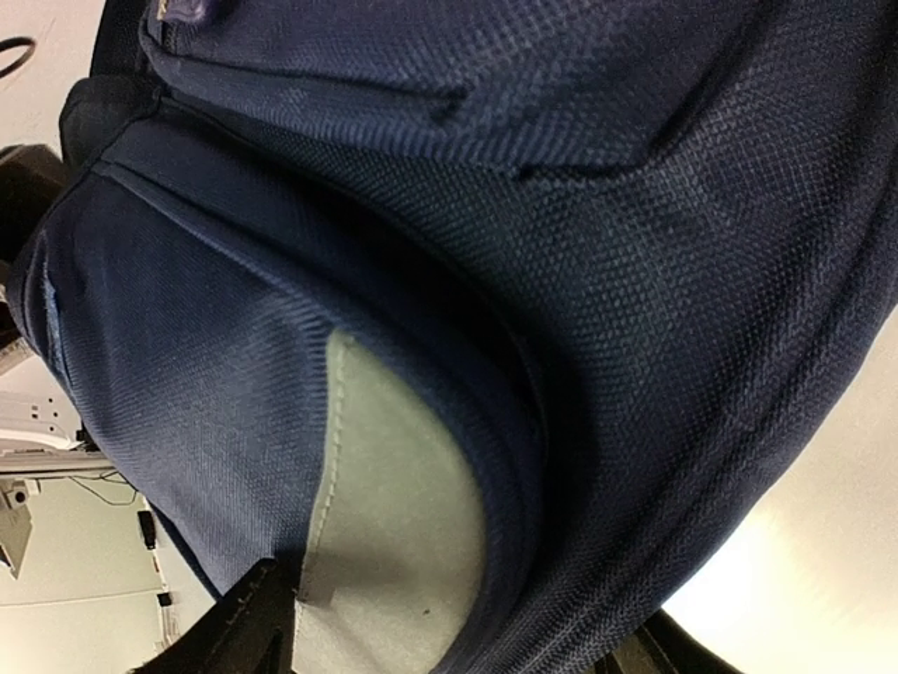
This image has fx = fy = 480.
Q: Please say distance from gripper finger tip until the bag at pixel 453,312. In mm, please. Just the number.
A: 56
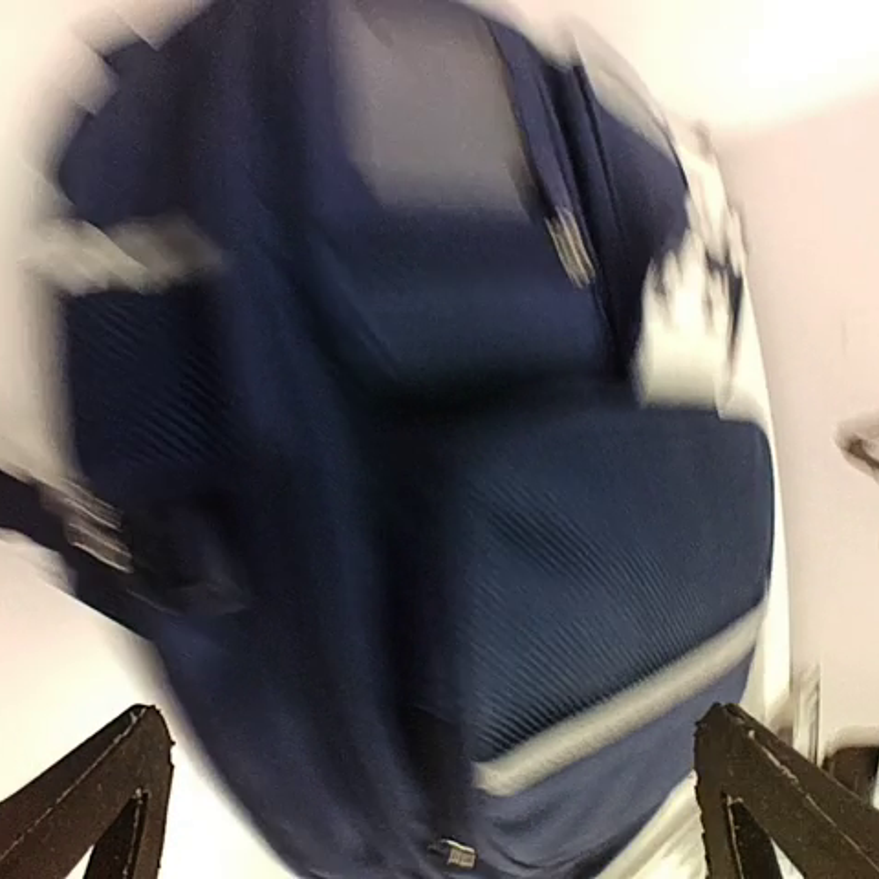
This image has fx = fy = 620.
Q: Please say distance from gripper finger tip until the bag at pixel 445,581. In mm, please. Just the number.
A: 62
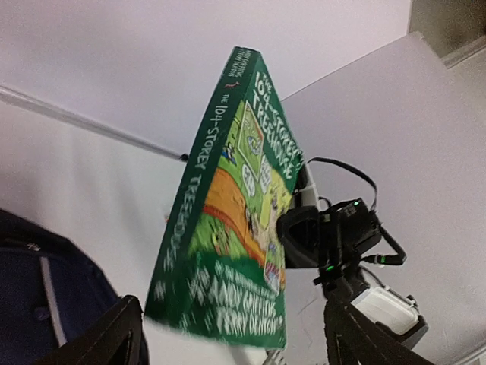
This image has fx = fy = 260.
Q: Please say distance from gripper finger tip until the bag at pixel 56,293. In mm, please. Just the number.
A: 241
